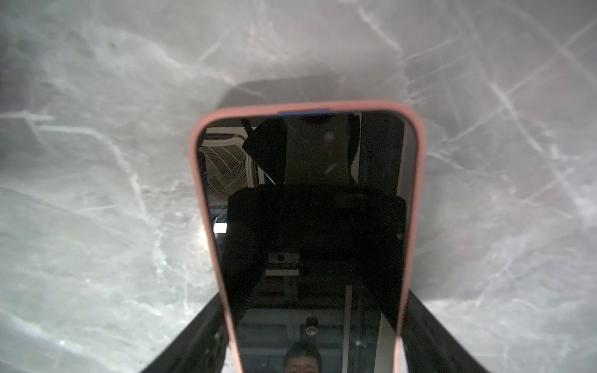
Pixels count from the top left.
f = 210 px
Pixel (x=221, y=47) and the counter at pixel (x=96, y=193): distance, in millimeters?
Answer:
Approximately 73 millimeters
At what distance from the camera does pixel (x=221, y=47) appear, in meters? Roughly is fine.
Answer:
Approximately 0.07 meters
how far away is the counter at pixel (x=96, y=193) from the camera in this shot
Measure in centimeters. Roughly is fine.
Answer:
Approximately 8 centimeters
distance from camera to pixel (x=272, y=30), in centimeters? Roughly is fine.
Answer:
Approximately 7 centimeters
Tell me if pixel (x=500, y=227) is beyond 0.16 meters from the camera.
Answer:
No
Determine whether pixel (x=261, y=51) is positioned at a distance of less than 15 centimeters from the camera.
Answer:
Yes
